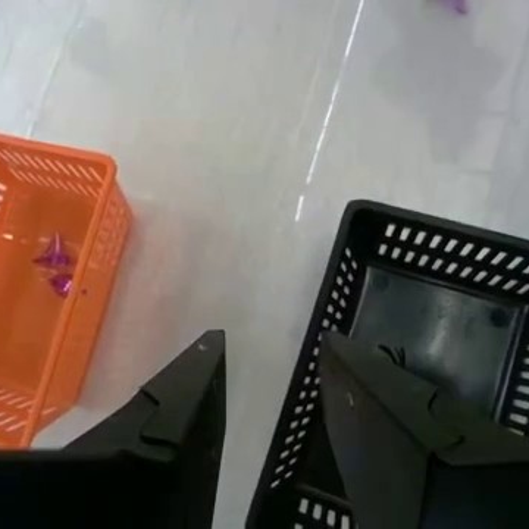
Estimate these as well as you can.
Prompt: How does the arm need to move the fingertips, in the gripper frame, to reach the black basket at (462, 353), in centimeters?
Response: Right 10.8 centimeters, down 6.7 centimeters, forward 11.7 centimeters.

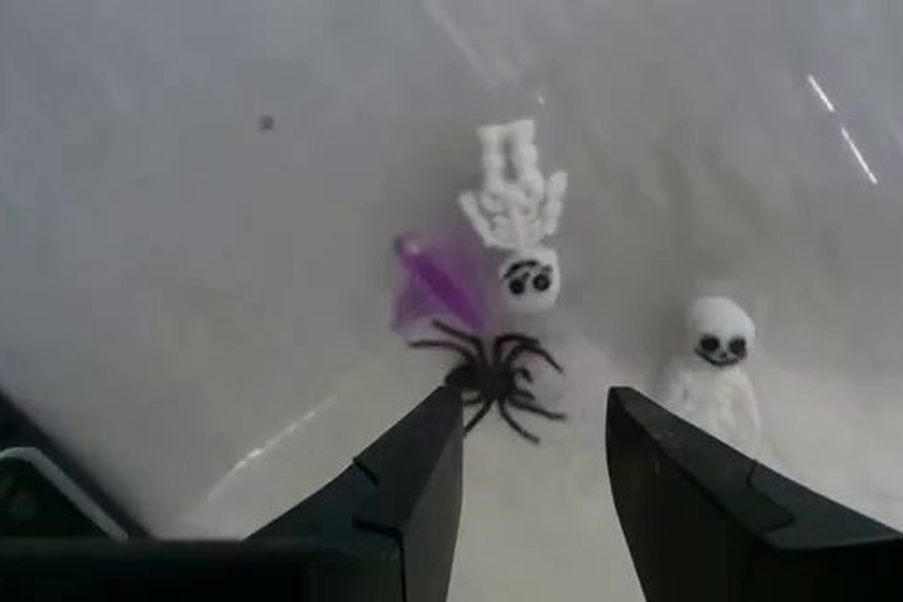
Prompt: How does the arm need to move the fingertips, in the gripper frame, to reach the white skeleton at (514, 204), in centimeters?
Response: Left 0.6 centimeters, up 3.8 centimeters, forward 1.5 centimeters.

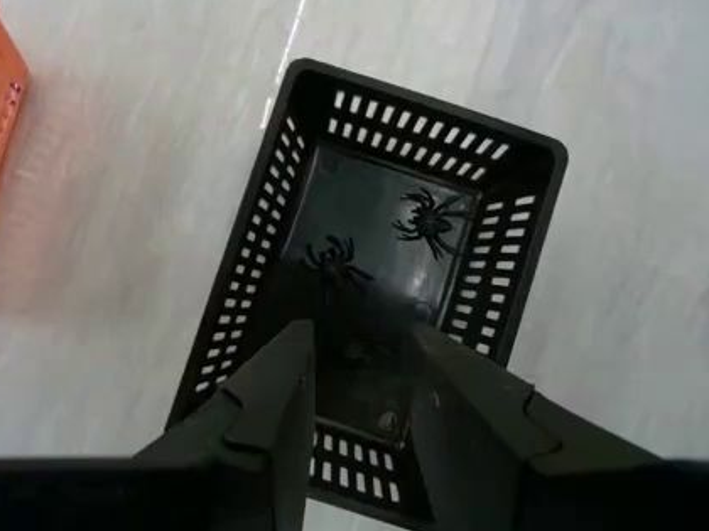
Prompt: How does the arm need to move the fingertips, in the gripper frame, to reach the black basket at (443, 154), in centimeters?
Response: Right 4.7 centimeters, up 1.3 centimeters, forward 14.1 centimeters.

